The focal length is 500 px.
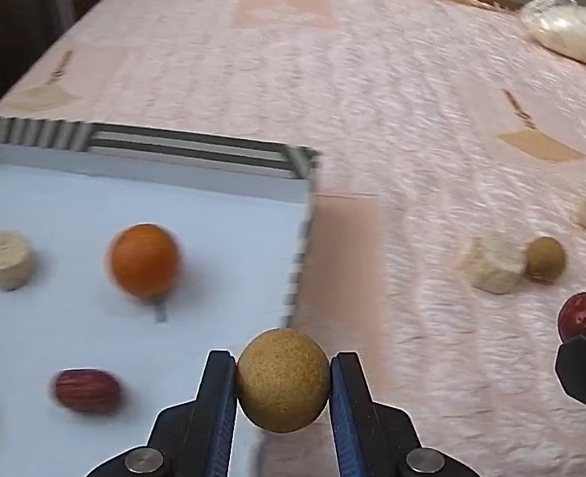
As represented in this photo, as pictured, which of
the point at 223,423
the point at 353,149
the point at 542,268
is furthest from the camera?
the point at 353,149

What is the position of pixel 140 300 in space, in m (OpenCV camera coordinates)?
(-0.069, 0.028, 0.215)

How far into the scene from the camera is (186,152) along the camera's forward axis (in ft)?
0.83

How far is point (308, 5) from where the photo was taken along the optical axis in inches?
19.46

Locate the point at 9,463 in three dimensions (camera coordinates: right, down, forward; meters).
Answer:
(-0.110, 0.087, 0.155)

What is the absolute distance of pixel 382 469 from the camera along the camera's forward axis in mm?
78

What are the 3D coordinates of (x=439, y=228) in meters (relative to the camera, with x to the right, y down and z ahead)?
(0.081, -0.006, 0.265)

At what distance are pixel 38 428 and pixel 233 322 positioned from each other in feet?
0.31

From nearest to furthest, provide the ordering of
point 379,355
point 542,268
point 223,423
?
point 223,423
point 379,355
point 542,268

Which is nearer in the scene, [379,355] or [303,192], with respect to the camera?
[379,355]

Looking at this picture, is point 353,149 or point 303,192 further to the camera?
point 353,149

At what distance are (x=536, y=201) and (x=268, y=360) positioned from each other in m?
0.25

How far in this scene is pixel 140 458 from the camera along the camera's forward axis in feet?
0.25

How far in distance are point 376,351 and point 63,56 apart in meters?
0.37

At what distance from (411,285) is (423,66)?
256 mm

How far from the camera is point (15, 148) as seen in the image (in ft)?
0.87

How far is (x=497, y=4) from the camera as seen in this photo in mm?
569

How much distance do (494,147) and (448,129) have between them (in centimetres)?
3.6

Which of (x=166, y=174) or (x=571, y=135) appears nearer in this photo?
(x=166, y=174)

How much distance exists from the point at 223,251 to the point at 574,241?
0.21 m

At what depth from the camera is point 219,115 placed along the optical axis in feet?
1.08

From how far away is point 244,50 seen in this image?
40.6 centimetres

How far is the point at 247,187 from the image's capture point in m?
0.26
